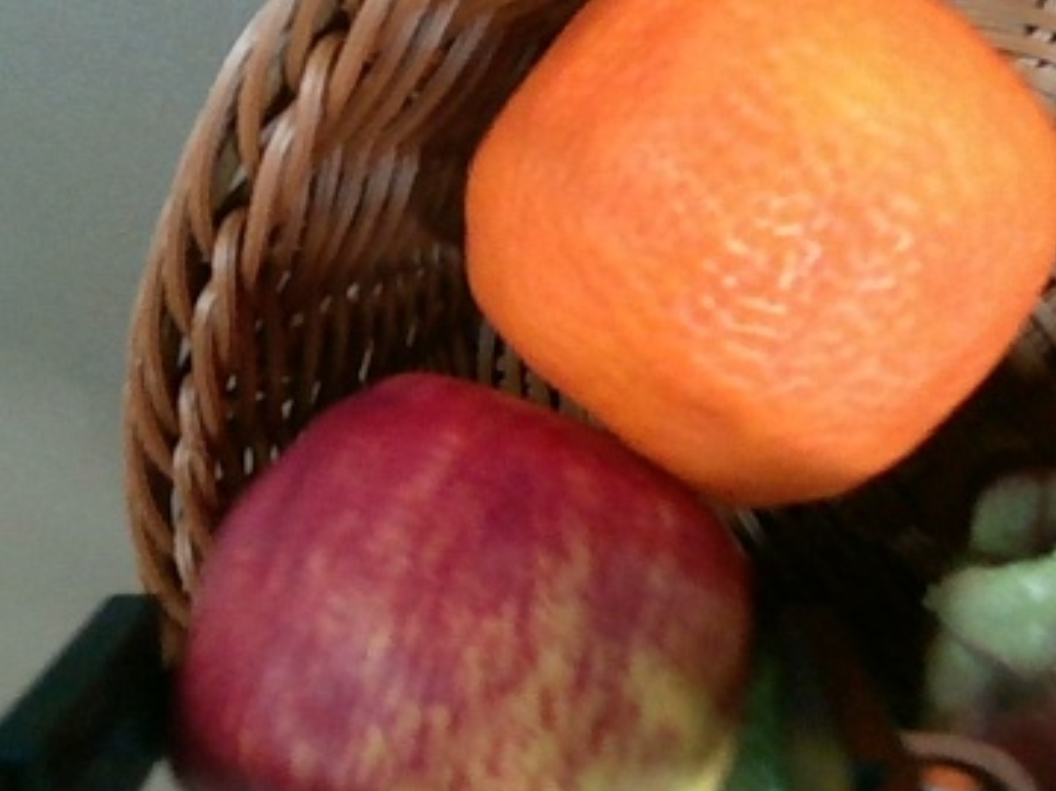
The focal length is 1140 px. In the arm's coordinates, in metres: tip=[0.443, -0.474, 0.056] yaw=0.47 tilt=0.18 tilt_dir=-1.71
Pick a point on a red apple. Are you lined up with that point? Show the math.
Red apple: at (454, 648)
Spot straight below the gripper: (476, 678)
Gap right in the image ≈ 0.005 m
Gap up in the image ≈ 0.029 m
Image right, in the arm's axes = (cos(yaw), sin(yaw)) = (cos(0.47), sin(0.47)) = (0.892, 0.453)
Image up, in the arm's axes = (-sin(yaw), cos(yaw)) = (-0.453, 0.892)
Move = gap right * image right + gap up * image up = 0.005 * (0.892, 0.453) + 0.029 * (-0.453, 0.892) = (-0.009, 0.028) m
Goal = tip + move = (0.443, -0.474) + (-0.009, 0.028) = (0.434, -0.446) m
Distance to move = sqrt((-0.009)^2 + 0.028^2) = 0.029 m
Lined up (within 0.02 m)? 0.029 >= 0.02, so no
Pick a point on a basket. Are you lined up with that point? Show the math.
Basket: at (260, 236)
Spot straight below the gripper: (476, 678)
Gap right in the image ≈ -0.025 m
Gap up in the image ≈ 0.066 m
Image right, in the arm's axes = (cos(yaw), sin(yaw)) = (cos(0.47), sin(0.47)) = (0.892, 0.453)
Image up, in the arm's axes = (-sin(yaw), cos(yaw)) = (-0.453, 0.892)
Move = gap right * image right + gap up * image up = -0.025 * (0.892, 0.453) + 0.066 * (-0.453, 0.892) = (-0.052, 0.048) m
Goal = tip + move = (0.443, -0.474) + (-0.052, 0.048) = (0.391, -0.426) m
Distance to move = sqrt((-0.052)^2 + 0.048^2) = 0.071 m
Lined up (within 0.02 m)? 0.071 >= 0.02, so no
